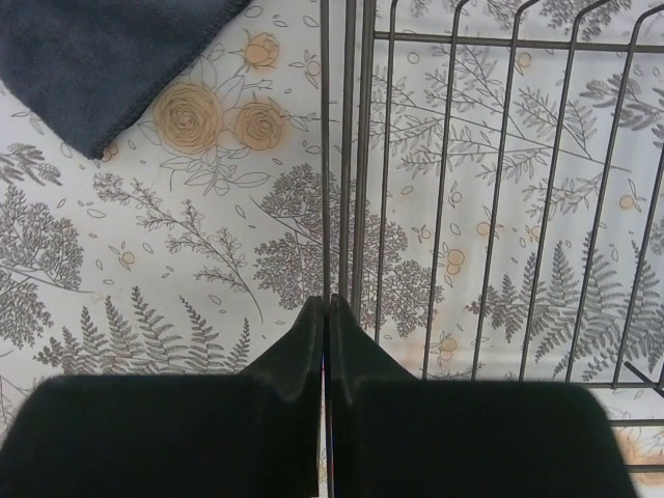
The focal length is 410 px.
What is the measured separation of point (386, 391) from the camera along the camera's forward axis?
33 mm

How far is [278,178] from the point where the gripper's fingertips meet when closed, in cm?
11.5

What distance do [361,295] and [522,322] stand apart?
10.8 centimetres

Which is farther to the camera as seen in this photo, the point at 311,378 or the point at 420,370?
the point at 420,370

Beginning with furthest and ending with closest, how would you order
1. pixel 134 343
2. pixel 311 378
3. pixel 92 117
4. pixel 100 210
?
pixel 134 343 → pixel 100 210 → pixel 92 117 → pixel 311 378

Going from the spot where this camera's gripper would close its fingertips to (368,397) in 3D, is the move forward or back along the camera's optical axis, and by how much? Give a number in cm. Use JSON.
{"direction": "back", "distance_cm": 11.5}

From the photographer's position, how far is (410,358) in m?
0.272

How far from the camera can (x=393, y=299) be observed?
261 millimetres

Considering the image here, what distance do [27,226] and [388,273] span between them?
8.78 inches

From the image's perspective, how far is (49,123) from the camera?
0.722ft

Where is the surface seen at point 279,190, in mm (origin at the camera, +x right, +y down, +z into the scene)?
(-31, -37, 242)

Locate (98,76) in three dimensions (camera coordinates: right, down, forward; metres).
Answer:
(-0.124, -0.094, 0.213)

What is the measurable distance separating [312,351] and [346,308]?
0.037 metres

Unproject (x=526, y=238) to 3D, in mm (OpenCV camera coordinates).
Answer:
(120, -10, 251)

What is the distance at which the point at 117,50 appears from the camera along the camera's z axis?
0.211 meters

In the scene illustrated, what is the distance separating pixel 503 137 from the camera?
9.23 inches

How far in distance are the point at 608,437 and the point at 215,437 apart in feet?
0.100

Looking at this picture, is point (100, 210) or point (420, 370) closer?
point (100, 210)

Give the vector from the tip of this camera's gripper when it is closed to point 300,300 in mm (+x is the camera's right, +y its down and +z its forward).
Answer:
(-19, 11, 111)

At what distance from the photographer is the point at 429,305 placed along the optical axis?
262 millimetres

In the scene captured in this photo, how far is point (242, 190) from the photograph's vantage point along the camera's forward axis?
242 mm

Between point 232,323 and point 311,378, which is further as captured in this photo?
point 232,323

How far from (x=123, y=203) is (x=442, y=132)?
0.193 metres

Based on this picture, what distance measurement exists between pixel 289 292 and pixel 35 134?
17.3 centimetres

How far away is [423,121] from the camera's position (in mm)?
233

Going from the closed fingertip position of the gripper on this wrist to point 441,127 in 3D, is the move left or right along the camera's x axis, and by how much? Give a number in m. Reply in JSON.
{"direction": "right", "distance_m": 0.064}

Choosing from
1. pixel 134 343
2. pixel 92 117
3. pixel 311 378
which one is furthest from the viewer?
pixel 134 343
